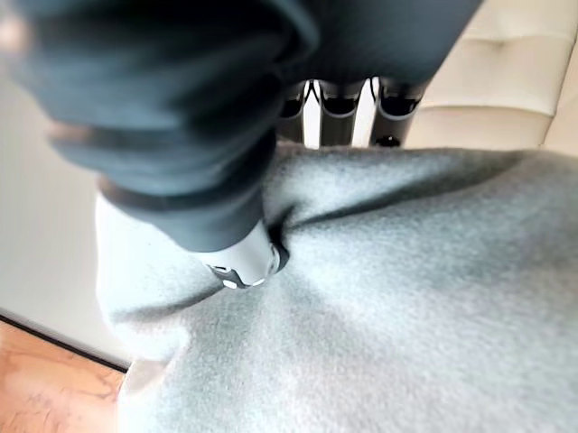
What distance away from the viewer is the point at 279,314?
11.0cm

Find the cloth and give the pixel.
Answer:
(406,297)

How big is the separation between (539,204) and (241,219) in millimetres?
93

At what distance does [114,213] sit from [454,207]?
11.3 cm

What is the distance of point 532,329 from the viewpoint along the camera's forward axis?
8.3 cm

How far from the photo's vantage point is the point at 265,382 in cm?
10.4

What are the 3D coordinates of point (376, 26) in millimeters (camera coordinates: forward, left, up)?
(53, -19, 38)

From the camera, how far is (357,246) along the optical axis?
9.7cm

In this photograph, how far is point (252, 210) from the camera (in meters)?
0.080

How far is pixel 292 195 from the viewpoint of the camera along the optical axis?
0.099 metres

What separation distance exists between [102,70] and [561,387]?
13.0 centimetres

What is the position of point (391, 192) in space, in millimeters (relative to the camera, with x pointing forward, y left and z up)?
(97, -39, 13)

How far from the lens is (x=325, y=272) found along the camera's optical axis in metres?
0.105

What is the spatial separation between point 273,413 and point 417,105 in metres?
0.125

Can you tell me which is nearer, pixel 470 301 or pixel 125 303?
pixel 470 301

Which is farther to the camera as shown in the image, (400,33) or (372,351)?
(372,351)

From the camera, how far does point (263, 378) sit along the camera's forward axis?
0.104m

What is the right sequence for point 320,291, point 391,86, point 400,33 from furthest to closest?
point 320,291 > point 391,86 > point 400,33
